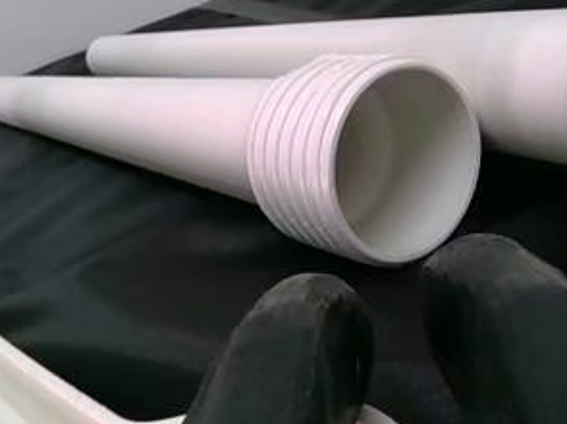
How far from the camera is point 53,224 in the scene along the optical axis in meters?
0.322

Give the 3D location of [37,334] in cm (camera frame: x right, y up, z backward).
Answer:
(-7.3, -3.7, -23.9)

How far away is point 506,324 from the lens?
70 millimetres

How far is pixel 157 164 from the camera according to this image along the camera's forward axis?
288mm

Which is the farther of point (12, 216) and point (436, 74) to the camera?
point (12, 216)

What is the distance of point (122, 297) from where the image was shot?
241 millimetres

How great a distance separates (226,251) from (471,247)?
0.522 feet

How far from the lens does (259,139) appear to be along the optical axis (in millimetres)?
206

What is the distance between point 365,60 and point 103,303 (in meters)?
0.111

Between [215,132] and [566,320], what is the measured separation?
0.573 ft

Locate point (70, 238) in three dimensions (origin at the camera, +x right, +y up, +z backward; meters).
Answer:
(-0.080, -0.010, -0.302)

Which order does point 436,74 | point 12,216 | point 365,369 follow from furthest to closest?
1. point 12,216
2. point 436,74
3. point 365,369

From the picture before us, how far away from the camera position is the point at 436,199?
0.671 feet

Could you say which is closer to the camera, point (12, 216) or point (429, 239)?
point (429, 239)

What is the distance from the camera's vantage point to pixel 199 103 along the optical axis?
251 millimetres

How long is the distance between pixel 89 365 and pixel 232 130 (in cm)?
7.5

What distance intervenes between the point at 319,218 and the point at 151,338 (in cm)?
5.9

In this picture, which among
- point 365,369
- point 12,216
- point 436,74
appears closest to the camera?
point 365,369

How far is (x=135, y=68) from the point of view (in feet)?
1.375

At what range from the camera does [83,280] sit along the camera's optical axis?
26.1 cm

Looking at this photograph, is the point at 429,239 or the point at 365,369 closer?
the point at 365,369

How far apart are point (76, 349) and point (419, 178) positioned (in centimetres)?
10.7

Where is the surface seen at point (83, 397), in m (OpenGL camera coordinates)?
(-0.044, -0.041, -0.175)
